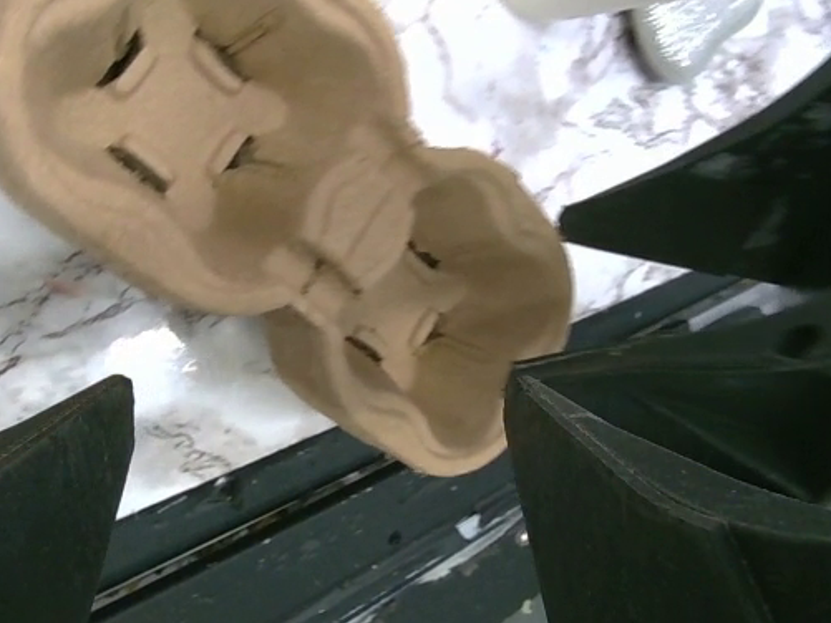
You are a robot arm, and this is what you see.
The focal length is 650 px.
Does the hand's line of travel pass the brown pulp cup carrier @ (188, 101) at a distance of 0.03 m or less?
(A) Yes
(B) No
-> B
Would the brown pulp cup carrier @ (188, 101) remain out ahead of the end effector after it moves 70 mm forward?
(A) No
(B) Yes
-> B
